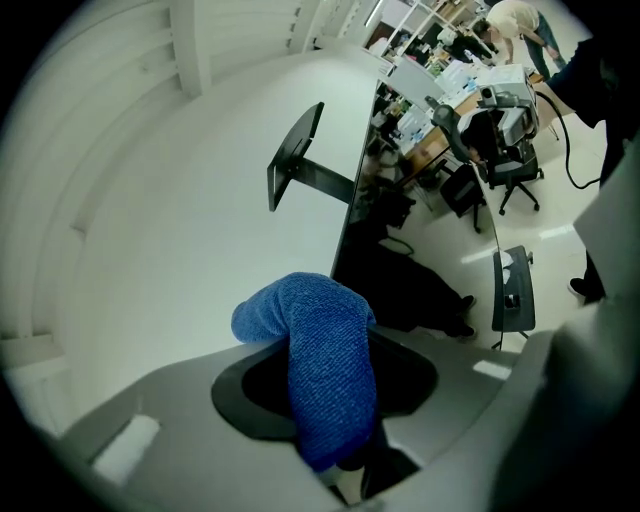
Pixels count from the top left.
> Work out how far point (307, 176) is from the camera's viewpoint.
309 millimetres.
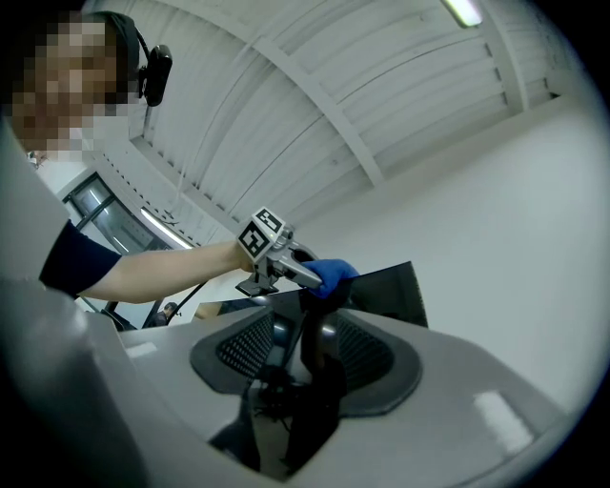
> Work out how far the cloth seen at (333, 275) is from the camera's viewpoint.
264 millimetres.
